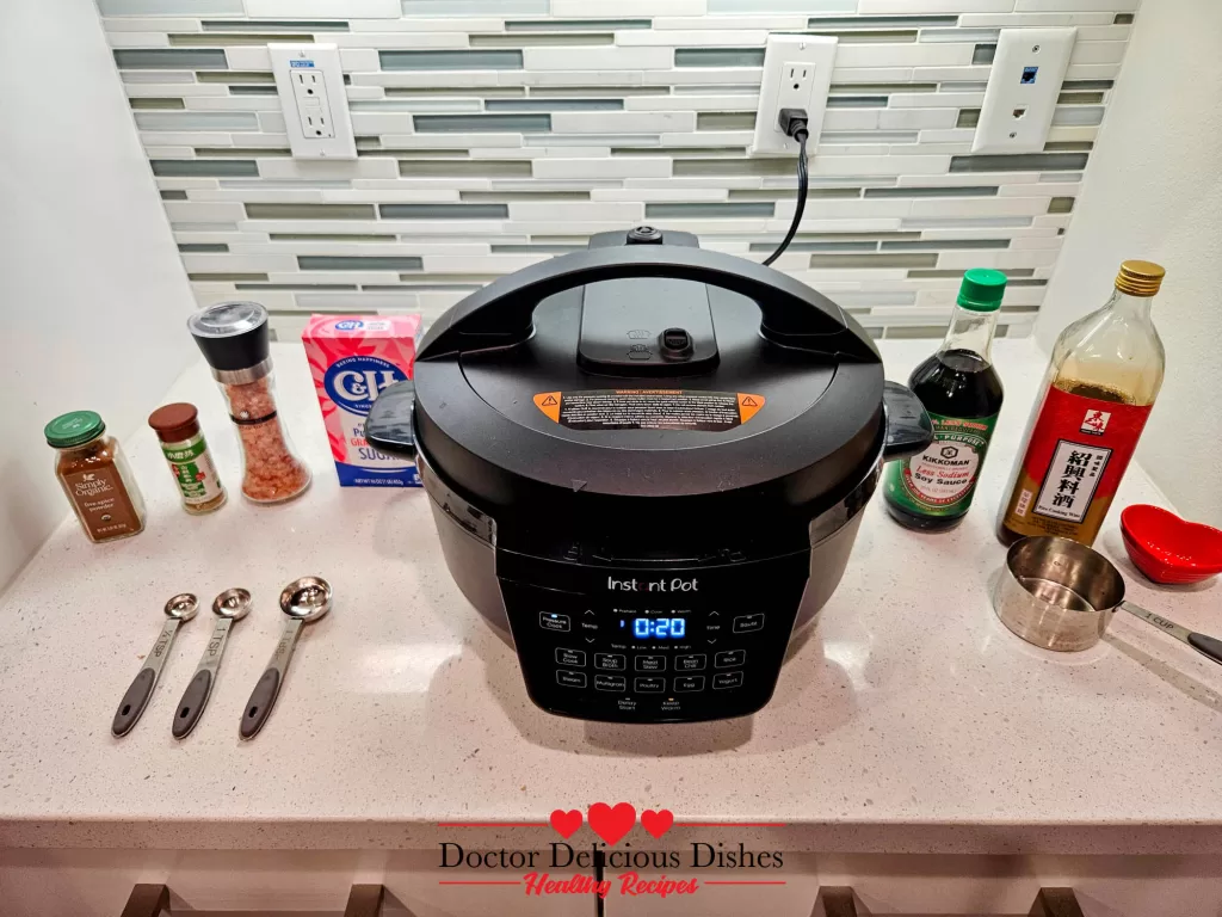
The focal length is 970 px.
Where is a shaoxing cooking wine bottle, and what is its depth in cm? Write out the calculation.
Position in the image: (1087, 414)
Opposite edges: (1038, 535), (1152, 263)
Size in the image = √((1152 − 1038)² + (535 − 263)²) = 295 px
Actual size ≈ 22.9 cm
Depth = focal length × actual size / size in the image = 970 × 22.9 / 295 = 75.3 cm
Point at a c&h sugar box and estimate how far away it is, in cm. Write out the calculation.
Position in the image: (357, 387)
Opposite edges: (355, 315), (366, 486)
Size in the image = √((366 − 355)² + (486 − 315)²) = 171 px
Actual size ≈ 15.0 cm
Depth = focal length × actual size / size in the image = 970 × 15.0 / 171 = 85.1 cm
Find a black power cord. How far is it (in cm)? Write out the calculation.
Position in the image: (801, 136)
Opposite edges: (778, 257), (800, 109)
Size in the image = √((800 − 778)² + (257 − 109)²) = 150 px
Actual size ≈ 14.9 cm
Depth = focal length × actual size / size in the image = 970 × 14.9 / 150 = 96.4 cm
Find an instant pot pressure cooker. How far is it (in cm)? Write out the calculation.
Position in the image: (649, 466)
Opposite edges: (386, 393), (855, 529)
Size in the image = √((855 − 386)² + (529 − 393)²) = 488 px
Actual size ≈ 31.3 cm
Depth = focal length × actual size / size in the image = 970 × 31.3 / 488 = 62.2 cm
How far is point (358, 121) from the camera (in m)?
0.993
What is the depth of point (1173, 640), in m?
0.736
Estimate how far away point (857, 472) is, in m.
0.633
